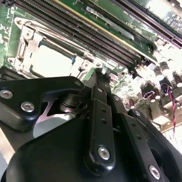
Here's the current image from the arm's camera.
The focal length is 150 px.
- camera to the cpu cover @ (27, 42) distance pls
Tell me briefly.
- In this image, the depth of the cpu cover @ (27, 42) is roughly 0.161 m.
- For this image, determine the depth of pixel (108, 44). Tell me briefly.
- The camera is separated from pixel (108, 44) by 0.153 m.
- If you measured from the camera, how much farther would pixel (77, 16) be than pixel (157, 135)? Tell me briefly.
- The depth gap between pixel (157, 135) and the farther pixel (77, 16) is 0.038 m.
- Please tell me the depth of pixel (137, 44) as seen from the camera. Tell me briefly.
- Pixel (137, 44) has a depth from the camera of 0.129 m.
